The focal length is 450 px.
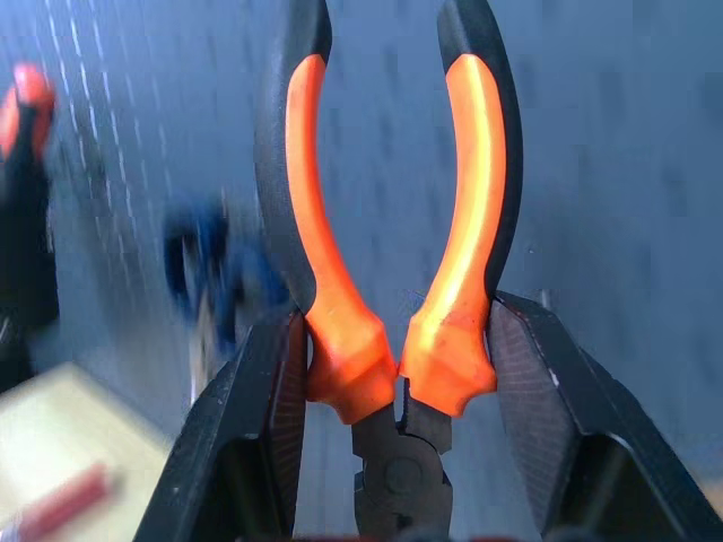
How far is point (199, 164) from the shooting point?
0.24 metres

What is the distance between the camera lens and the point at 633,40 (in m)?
0.12

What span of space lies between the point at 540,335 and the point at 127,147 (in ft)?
0.91

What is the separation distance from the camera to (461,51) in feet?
0.28

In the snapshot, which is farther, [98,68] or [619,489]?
[98,68]

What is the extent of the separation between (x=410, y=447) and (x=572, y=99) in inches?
4.48

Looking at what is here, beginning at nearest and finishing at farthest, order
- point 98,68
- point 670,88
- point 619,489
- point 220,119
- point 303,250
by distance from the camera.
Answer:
1. point 619,489
2. point 303,250
3. point 670,88
4. point 220,119
5. point 98,68

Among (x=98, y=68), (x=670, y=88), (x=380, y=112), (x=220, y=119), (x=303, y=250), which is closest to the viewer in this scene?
(x=303, y=250)

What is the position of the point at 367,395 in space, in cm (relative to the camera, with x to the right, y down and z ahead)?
(0.2, 2.4, 8.6)

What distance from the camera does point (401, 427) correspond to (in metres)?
0.09

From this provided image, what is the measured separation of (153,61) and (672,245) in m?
0.25

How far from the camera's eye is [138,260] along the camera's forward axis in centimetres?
30.4

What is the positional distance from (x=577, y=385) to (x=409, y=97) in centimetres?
12.5

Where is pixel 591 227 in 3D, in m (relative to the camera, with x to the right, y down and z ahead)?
(0.076, -0.014, 0.143)

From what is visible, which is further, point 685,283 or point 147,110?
point 147,110

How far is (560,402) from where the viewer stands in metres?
0.07

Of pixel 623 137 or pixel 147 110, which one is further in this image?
pixel 147 110

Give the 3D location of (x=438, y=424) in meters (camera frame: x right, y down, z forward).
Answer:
(0.016, 0.030, 0.088)

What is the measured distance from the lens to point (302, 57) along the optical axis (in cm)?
8.2

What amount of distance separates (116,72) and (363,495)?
27.4 cm

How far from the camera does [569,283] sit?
0.15 meters

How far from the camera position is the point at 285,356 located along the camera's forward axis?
0.250ft

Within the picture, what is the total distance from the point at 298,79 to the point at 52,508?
1.369 ft
